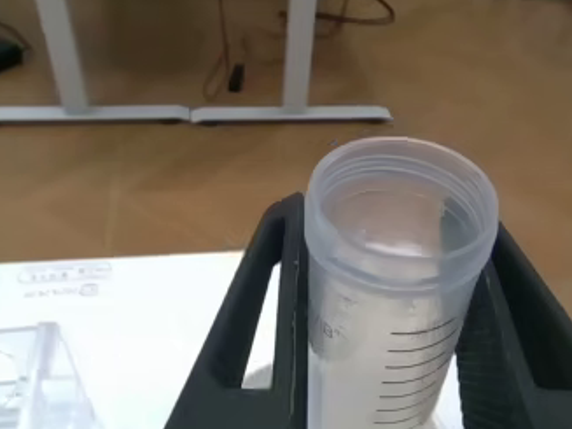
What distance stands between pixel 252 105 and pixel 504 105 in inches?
32.54

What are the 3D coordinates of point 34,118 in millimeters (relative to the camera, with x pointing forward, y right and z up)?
(1604, -675, 258)

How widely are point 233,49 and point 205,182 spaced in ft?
2.30

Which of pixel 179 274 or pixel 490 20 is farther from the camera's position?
pixel 490 20

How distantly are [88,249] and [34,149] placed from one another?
1.330 feet

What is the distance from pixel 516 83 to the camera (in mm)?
1952

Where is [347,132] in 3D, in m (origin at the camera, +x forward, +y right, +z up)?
(1.680, 0.184, 0.241)

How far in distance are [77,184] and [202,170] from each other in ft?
1.00

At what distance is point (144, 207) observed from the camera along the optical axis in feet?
4.61

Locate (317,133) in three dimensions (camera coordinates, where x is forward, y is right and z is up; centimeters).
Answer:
(166.6, 9.6, 23.2)

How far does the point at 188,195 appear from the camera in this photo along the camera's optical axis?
56.85 inches

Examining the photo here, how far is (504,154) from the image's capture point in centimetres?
164.5

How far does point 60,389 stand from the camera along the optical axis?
0.22 meters

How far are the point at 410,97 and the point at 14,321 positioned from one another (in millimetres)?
1689

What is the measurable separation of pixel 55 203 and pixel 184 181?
308 mm

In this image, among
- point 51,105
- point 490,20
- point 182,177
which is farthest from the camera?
point 490,20

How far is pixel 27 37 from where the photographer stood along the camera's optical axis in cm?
196.6

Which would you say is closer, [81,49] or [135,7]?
[81,49]

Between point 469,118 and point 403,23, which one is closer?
point 469,118

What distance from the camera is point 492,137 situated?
67.02 inches

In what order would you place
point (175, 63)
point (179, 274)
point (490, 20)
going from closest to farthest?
point (179, 274) → point (175, 63) → point (490, 20)

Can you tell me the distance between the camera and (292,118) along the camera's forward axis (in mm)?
1679

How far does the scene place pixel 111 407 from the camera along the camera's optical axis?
272 millimetres
